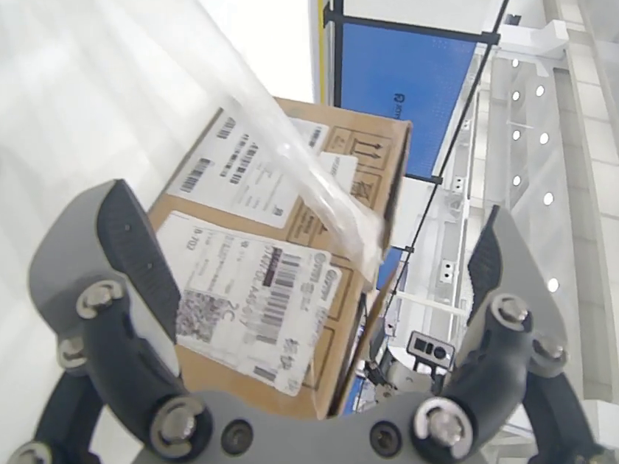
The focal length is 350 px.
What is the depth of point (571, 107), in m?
5.769
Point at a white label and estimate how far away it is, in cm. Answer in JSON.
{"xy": [258, 299], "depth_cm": 19.9}
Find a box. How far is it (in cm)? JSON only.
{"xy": [362, 148], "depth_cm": 27.3}
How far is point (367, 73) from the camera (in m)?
2.705
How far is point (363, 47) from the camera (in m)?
2.560
